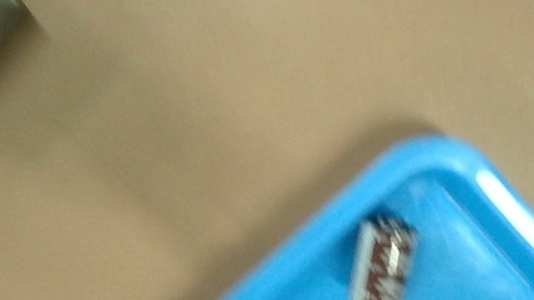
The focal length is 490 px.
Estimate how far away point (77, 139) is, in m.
0.278
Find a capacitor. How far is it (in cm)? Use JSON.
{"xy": [388, 239], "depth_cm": 24.8}
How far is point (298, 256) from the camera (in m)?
0.251
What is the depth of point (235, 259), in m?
0.287
